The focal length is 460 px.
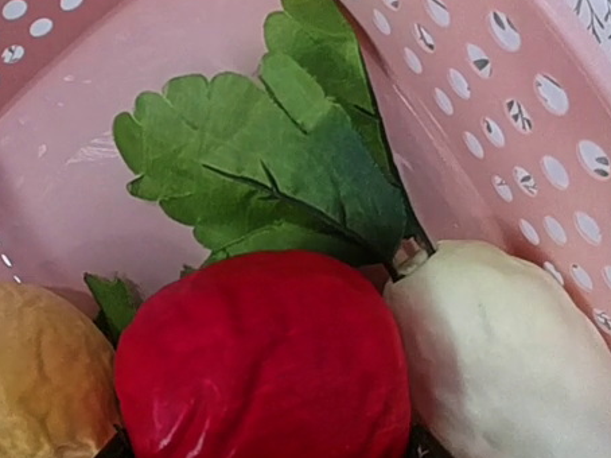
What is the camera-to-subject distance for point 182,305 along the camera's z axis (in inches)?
3.27

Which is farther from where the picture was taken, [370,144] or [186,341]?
[370,144]

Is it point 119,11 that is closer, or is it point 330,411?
point 330,411

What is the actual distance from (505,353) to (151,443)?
0.077m

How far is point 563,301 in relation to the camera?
102mm

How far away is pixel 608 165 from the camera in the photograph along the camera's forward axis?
7.3cm

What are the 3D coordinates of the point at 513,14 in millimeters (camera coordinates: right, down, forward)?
(38, -38, 71)

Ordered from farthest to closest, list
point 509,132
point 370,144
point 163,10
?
point 163,10 → point 370,144 → point 509,132

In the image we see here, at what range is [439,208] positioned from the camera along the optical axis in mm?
142

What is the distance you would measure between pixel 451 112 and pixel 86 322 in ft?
0.401

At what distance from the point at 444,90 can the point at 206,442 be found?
0.103m

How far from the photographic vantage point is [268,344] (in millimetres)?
77

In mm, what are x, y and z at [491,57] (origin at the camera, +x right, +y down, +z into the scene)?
(40, -36, 87)

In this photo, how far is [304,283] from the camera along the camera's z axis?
8.7 centimetres

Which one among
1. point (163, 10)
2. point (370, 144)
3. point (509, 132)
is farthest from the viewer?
point (163, 10)

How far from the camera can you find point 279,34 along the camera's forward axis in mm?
132

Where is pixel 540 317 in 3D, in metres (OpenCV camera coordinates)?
(0.055, 0.021, 0.097)

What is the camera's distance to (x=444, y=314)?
102 mm

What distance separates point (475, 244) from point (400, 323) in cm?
2.9

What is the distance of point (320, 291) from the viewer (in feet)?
0.284

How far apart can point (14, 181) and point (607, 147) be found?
18.8 cm

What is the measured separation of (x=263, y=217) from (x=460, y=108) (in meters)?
0.064

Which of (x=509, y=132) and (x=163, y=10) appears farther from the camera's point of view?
(x=163, y=10)
